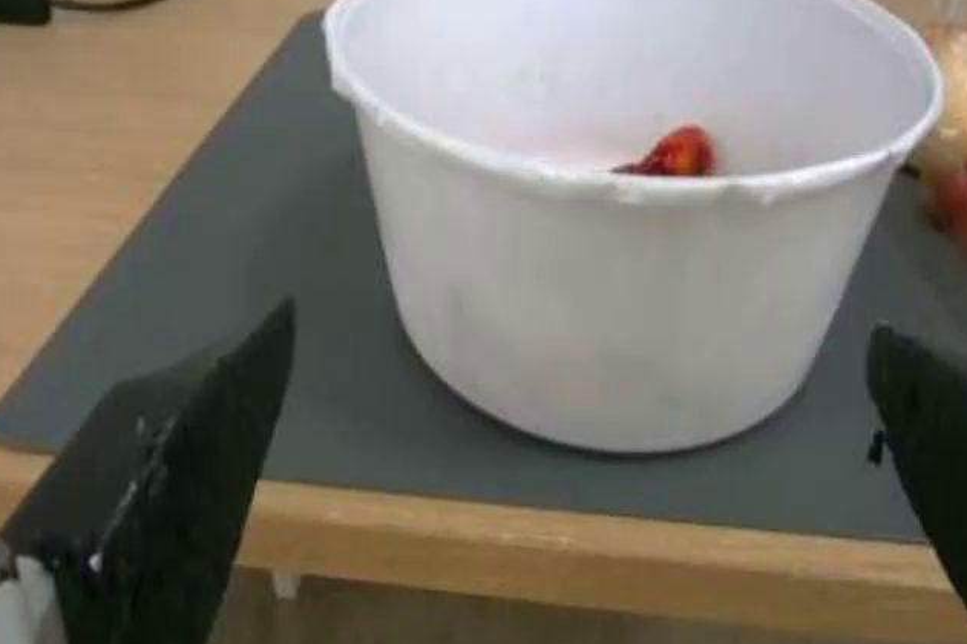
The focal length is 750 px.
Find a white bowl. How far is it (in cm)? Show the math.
Position in the image: (610, 312)
Edge pixels: (326, 26), (843, 290)
Apparent span = √((843 - 326)² + (290 - 26)²) = 581 px
True span ≈ 20.3 cm
Distance from the camera = focal length · true span / apparent span = 750 · 20.3 / 581 = 26.2 cm
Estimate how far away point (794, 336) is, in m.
0.269
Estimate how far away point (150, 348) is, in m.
0.310
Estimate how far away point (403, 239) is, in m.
0.270
